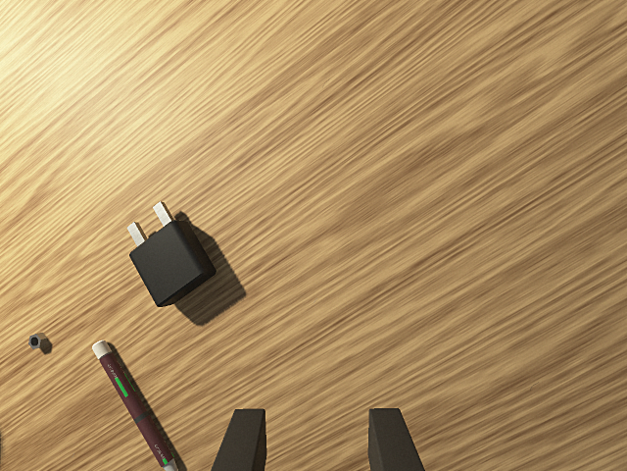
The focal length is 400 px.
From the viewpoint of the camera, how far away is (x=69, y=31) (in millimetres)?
285

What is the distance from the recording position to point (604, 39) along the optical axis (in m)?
0.202

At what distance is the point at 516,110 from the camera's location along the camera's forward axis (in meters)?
0.210

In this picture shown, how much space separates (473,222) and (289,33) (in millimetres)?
154

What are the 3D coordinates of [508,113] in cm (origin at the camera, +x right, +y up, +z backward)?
(10.2, 6.4, -21.1)

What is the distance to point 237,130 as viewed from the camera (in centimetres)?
24.9

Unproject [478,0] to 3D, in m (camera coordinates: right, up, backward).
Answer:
(0.089, 0.126, -0.217)

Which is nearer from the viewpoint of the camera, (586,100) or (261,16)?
(586,100)

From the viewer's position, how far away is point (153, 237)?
0.788 ft

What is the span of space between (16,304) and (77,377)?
0.071 metres

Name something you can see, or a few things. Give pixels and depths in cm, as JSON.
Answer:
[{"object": "nut", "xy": [40, 340], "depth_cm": 27.3}, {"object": "plug", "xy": [169, 258], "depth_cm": 23.7}, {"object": "pen", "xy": [134, 406], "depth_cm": 24.9}]

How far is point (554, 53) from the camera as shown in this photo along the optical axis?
0.679 feet

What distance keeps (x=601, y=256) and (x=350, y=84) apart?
158 mm

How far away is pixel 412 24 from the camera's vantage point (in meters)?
0.225

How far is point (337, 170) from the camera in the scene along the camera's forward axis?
23.2 centimetres

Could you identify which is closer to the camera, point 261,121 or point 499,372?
point 499,372

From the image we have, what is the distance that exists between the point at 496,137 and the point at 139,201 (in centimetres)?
21.7

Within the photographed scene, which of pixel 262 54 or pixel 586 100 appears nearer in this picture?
pixel 586 100
